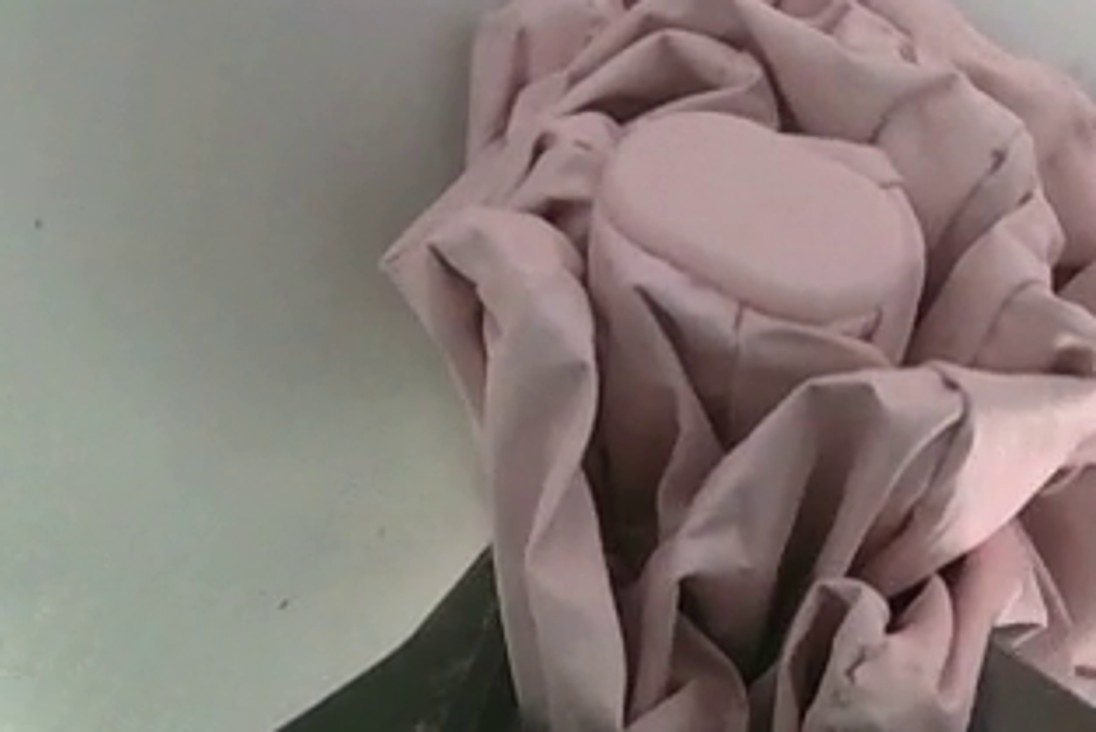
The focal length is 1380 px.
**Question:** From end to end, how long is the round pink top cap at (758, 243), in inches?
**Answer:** 1.1 in

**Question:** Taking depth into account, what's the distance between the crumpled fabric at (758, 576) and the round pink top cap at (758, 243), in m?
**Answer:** 0.028 m

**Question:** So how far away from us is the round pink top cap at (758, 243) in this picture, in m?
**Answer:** 0.115 m

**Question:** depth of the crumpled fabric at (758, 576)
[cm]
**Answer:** 10.7 cm

